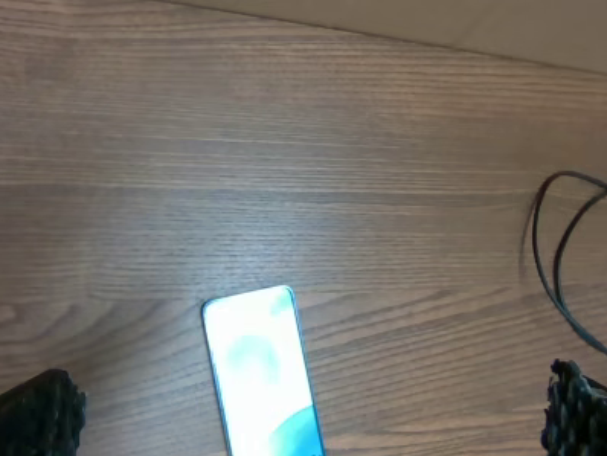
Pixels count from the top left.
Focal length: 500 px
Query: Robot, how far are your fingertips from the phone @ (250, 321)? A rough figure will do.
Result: 31cm
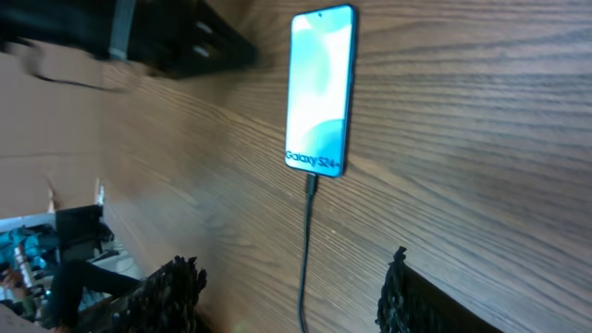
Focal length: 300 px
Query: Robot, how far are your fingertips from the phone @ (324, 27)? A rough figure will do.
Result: 24cm
